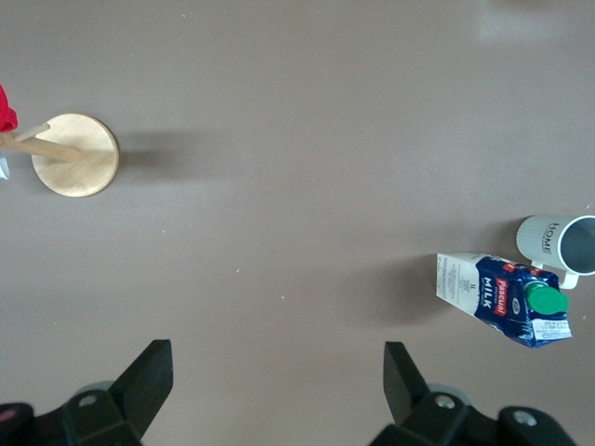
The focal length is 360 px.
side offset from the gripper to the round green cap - right by 269 mm
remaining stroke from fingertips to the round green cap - 213 mm
